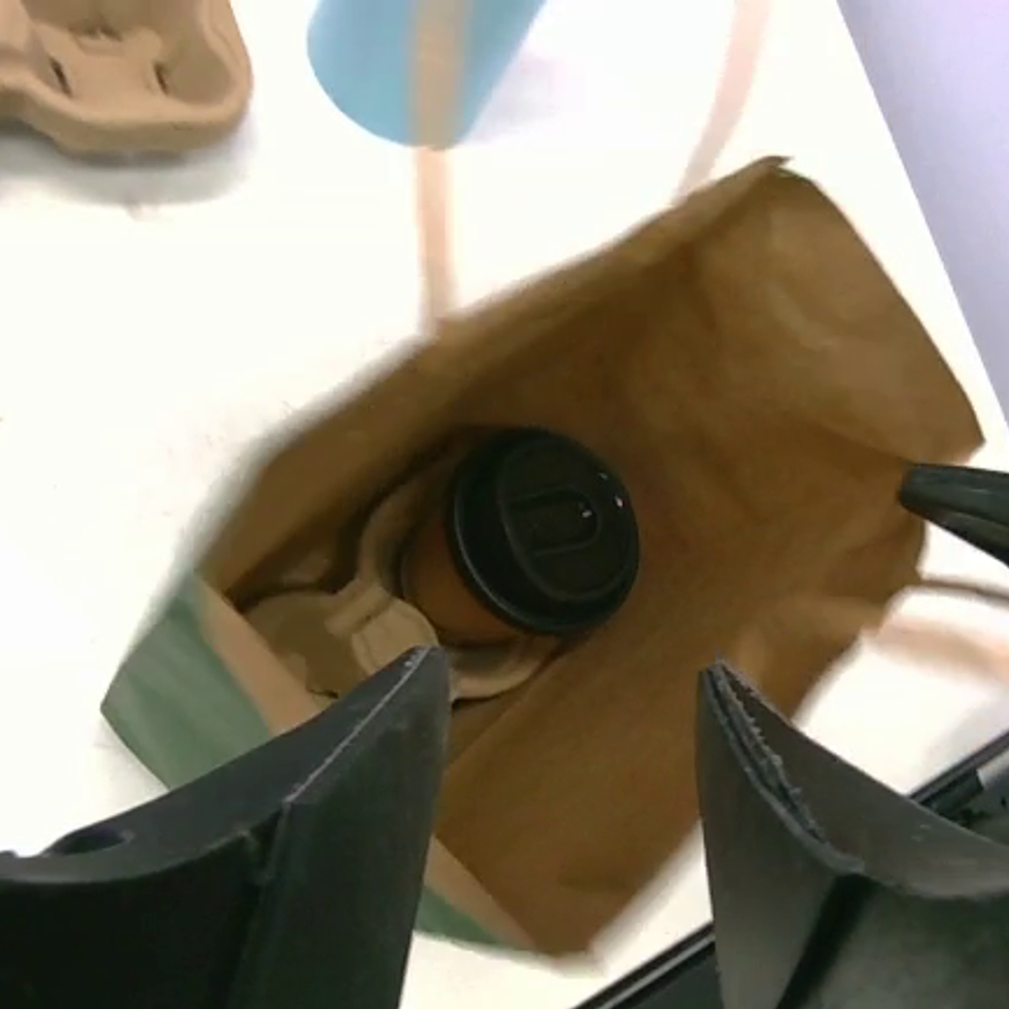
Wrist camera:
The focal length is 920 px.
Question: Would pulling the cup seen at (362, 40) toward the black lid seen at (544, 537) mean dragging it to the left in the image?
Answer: No

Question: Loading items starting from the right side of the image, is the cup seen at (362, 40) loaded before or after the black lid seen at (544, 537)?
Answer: After

